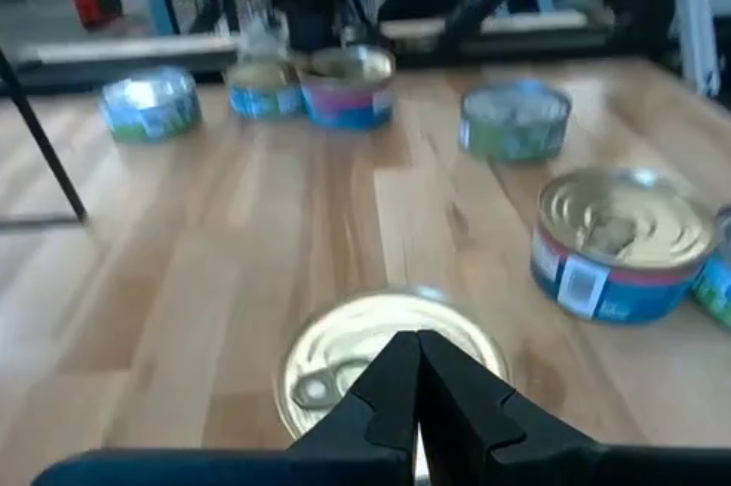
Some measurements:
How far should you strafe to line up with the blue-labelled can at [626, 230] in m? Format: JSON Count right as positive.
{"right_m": 0.112}
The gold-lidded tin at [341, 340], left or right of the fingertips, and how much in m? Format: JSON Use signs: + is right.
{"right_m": -0.024}
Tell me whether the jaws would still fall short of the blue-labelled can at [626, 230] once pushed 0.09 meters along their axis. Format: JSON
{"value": true}
